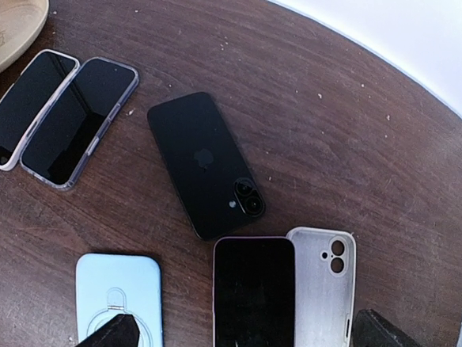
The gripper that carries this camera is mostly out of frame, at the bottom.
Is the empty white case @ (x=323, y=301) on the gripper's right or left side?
Right, as far as I can tell.
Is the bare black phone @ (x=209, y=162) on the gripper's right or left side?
Left, as far as I can tell.
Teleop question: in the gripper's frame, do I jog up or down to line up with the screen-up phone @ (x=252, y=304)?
To aim directly at the screen-up phone @ (x=252, y=304), the end effector must shift, in its own frame, down.
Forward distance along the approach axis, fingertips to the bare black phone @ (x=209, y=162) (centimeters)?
Estimated 17.7 cm.
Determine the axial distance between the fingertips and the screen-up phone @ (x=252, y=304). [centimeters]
9.6 cm more.
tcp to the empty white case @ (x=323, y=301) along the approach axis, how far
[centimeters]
Around 11.0 cm to go.
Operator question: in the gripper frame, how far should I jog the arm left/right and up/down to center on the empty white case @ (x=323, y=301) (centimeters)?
The gripper should go 7.9 cm right and 10.8 cm down.
